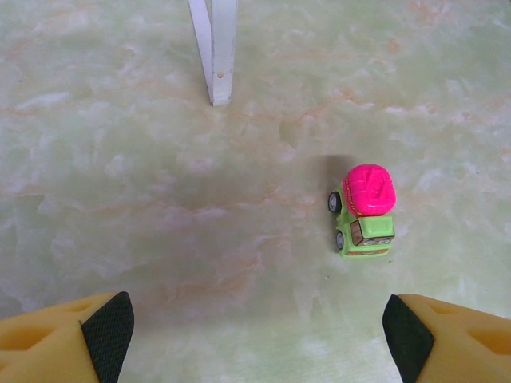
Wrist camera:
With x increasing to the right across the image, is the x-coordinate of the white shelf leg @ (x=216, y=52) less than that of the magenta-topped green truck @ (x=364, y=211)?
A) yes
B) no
A) yes
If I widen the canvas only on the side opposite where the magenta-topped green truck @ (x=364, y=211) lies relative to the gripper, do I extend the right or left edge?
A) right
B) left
B) left
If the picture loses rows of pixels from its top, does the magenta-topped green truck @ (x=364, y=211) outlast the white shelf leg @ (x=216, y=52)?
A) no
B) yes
B) yes
